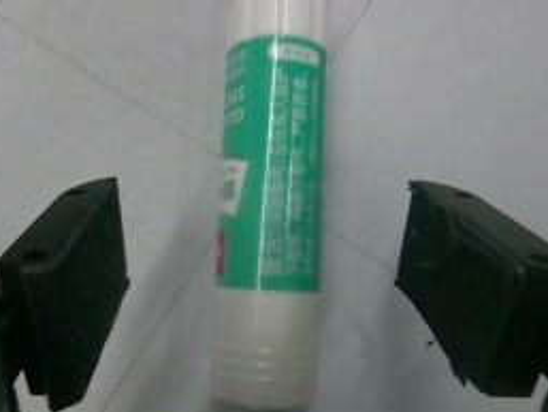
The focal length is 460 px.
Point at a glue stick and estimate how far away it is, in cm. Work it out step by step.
Position in the image: (271, 227)
Endpoints: (220, 201), (321, 206)
Apparent size = sqrt((321 - 220)**2 + (206 - 201)**2) = 101 px
Physical size ~ 2.3 cm
Distance = focal length * physical size / apparent size = 460 * 2.3 / 101 = 10.5 cm
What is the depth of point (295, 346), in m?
0.105
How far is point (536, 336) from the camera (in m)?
0.077
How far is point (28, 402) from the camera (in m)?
0.129
